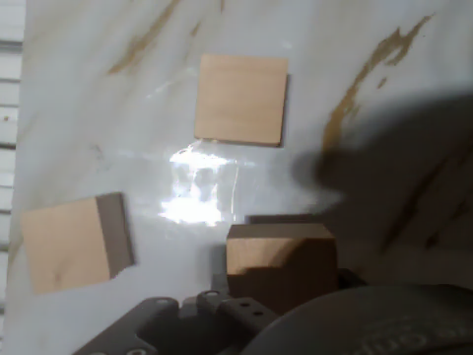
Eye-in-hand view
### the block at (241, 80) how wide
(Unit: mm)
46 millimetres

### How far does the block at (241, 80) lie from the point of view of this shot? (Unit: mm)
239 millimetres

